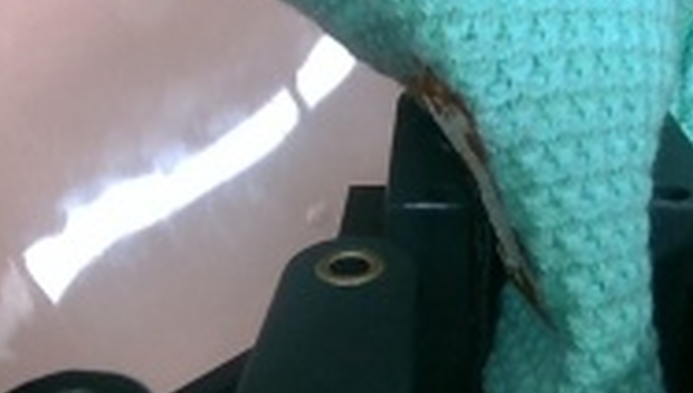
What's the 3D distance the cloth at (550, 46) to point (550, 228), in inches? Roughly 0.7 in
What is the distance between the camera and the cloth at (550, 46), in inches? Roughly 2.9 in
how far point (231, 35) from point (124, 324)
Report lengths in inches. Roughly 3.1 in
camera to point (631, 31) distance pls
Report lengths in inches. Roughly 3.0 in
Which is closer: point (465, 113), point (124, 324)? Point (465, 113)
